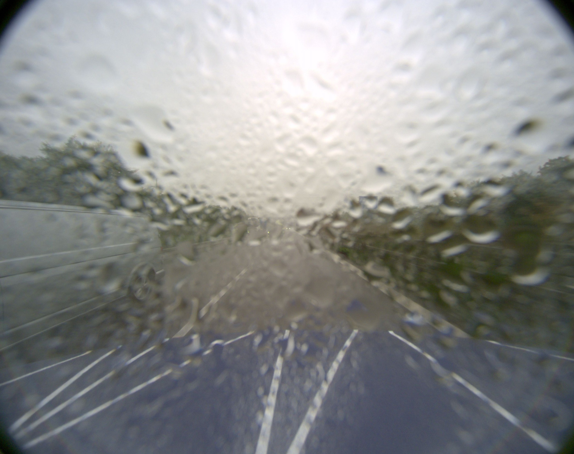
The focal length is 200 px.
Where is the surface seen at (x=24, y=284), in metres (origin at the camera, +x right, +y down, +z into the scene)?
(-3.02, 0.63, 2.32)

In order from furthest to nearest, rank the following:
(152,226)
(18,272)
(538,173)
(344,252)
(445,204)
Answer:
(445,204), (538,173), (344,252), (152,226), (18,272)

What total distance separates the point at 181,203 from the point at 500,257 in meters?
42.1

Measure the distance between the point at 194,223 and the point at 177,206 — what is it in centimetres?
572

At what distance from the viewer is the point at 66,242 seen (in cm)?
287

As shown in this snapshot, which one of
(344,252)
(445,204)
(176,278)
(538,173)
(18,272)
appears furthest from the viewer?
(445,204)

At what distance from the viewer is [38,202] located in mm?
16814

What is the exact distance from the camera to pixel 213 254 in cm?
928

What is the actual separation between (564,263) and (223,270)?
8.56 meters

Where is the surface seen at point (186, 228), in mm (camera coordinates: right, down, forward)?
(-17573, -147, 34956)

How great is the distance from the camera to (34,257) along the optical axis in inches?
98.0

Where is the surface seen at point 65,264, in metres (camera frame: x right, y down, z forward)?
(-3.07, 0.48, 2.78)

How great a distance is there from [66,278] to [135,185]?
28.0 m

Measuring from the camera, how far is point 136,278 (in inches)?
159

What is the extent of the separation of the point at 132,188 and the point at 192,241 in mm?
9664

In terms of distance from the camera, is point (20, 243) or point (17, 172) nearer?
point (20, 243)

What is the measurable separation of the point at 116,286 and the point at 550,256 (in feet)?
25.1

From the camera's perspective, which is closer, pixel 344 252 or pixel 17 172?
pixel 344 252

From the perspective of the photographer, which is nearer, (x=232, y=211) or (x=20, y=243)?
(x=20, y=243)

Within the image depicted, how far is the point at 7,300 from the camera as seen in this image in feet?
7.16

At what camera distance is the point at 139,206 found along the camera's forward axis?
27.8m

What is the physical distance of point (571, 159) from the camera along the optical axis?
23081 millimetres

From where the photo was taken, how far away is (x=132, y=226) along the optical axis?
13.7 feet
